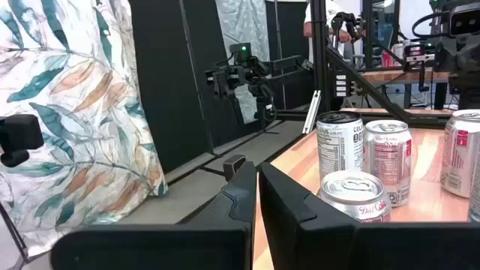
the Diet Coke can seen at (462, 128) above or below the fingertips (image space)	Above.
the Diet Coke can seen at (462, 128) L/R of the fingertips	Right.
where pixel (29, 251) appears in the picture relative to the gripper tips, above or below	Below.
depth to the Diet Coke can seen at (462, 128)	13.1 in.
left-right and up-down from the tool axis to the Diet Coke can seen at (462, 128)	Right by 11.8 in, down by 2.2 in.
